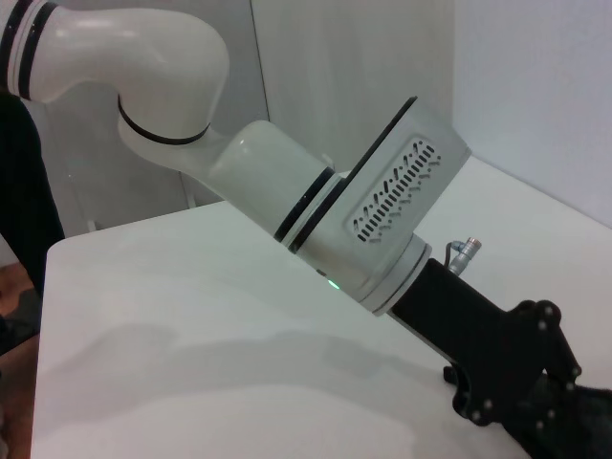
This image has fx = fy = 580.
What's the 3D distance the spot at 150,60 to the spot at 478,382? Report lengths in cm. ~26.5 cm
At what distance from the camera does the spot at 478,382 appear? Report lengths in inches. Roughly 13.8 in.
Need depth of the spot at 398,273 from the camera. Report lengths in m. 0.335 m from the camera.
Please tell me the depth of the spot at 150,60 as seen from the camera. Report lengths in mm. Around 318 mm.
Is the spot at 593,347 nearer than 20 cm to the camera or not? No.
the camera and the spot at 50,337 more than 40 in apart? No.
